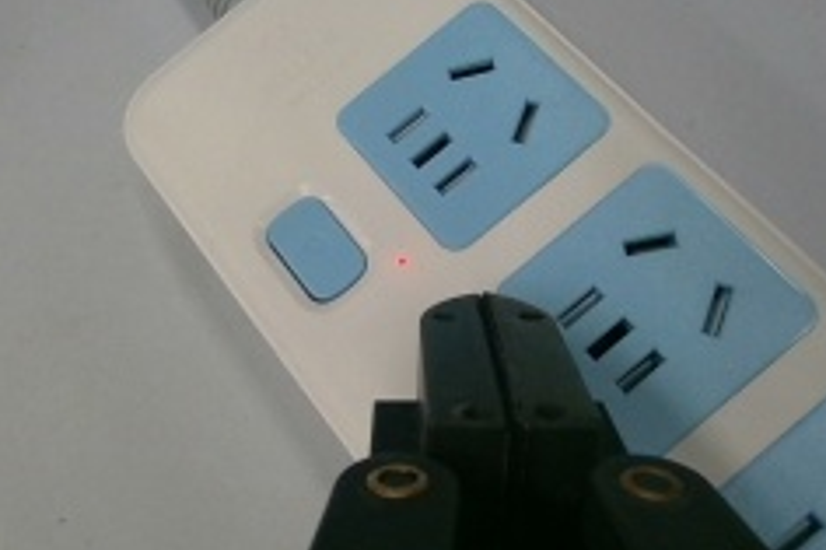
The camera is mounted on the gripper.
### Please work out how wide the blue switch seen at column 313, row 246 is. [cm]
1.2 cm

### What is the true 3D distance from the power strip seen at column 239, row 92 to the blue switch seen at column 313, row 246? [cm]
3.4 cm

